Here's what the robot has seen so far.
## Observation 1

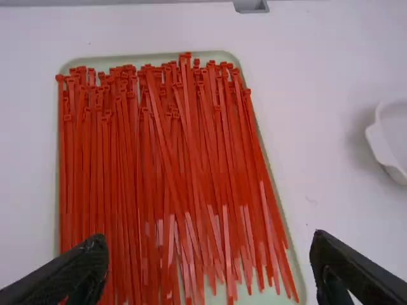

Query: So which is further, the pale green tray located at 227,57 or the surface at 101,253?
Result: pale green tray located at 227,57
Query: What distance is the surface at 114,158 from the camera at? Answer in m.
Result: 0.303
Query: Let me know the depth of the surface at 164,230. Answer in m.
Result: 0.281
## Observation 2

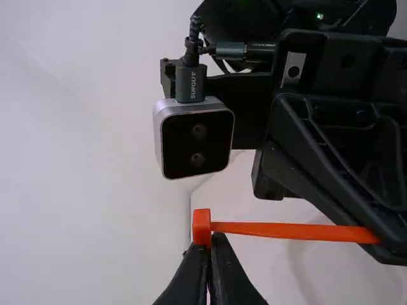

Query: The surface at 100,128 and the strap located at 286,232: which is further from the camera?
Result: surface at 100,128
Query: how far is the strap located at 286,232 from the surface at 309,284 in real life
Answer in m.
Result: 0.412
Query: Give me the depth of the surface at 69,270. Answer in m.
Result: 0.426
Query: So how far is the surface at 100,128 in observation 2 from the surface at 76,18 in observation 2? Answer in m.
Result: 0.341
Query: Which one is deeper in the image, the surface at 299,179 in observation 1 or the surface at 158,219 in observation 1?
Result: surface at 299,179 in observation 1
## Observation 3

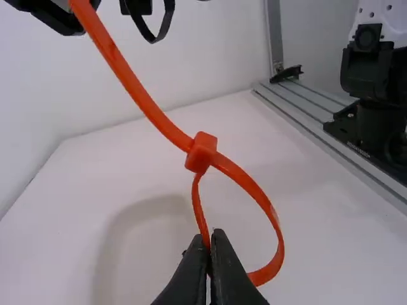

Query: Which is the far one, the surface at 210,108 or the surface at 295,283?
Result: surface at 210,108
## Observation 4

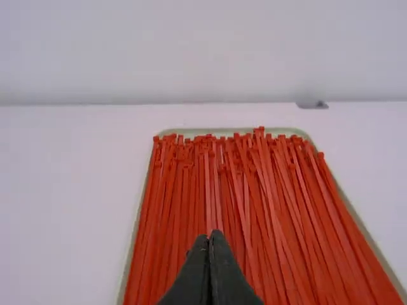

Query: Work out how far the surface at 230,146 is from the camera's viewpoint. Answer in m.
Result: 0.400
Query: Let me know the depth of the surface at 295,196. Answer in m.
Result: 0.320
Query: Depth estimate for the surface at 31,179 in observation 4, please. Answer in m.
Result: 0.345
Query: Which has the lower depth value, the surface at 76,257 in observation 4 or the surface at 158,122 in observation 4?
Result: surface at 76,257 in observation 4
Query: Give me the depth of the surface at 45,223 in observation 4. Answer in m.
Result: 0.289
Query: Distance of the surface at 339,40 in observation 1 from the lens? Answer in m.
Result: 0.454
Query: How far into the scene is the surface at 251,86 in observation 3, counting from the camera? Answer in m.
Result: 0.883
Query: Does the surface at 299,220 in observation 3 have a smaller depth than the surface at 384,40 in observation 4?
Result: Yes
